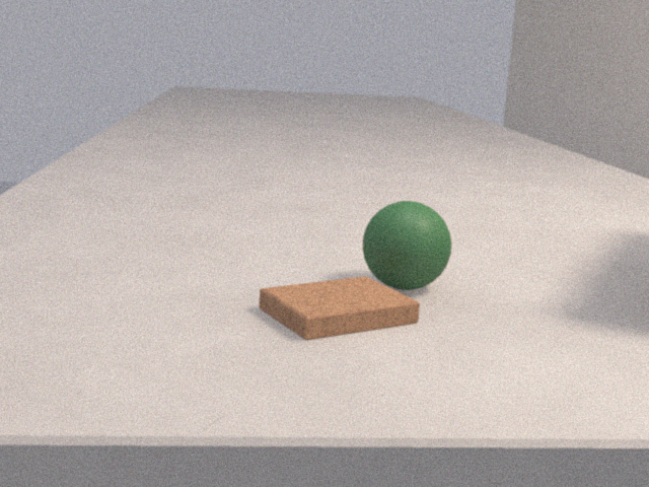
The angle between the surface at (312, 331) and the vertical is 0°.
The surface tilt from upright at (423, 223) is 42°.
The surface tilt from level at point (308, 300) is 0°.
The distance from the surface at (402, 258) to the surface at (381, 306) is 4 cm.
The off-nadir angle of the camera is 76°.
